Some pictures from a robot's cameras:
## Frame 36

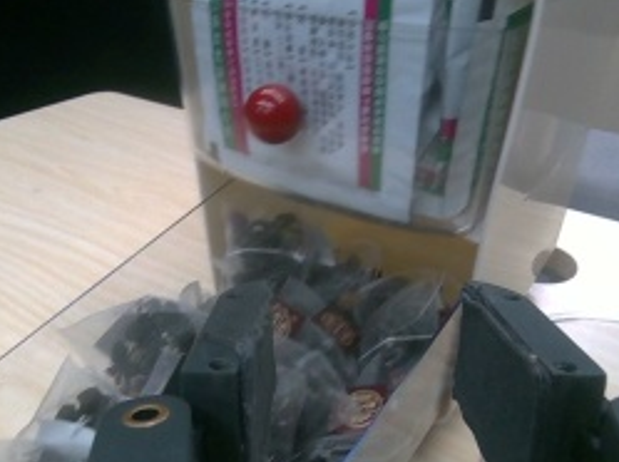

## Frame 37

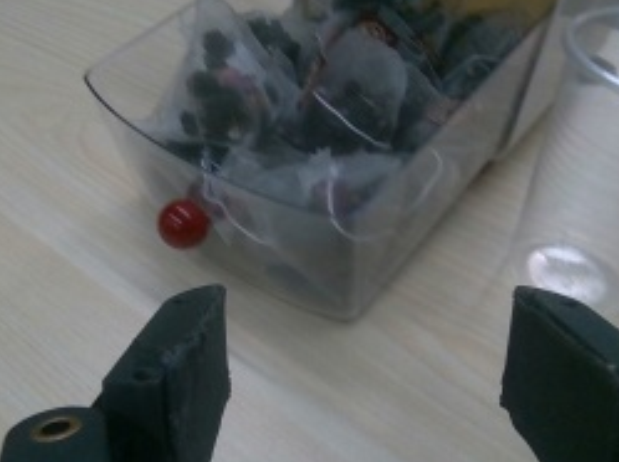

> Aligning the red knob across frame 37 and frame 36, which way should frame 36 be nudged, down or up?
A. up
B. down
B.
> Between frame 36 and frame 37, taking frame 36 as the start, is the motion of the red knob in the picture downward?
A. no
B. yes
B.
